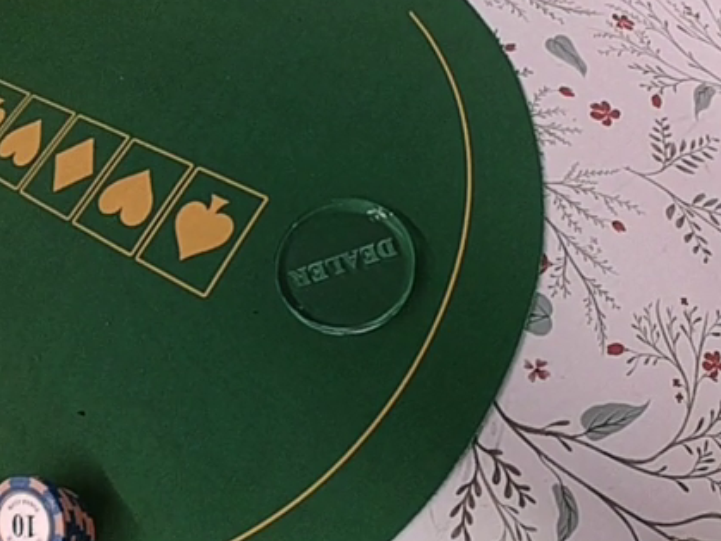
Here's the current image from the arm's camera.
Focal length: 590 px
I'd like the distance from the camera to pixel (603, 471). 0.218 m.
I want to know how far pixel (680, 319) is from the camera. 0.241 m.
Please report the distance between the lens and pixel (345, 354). 0.241 m.
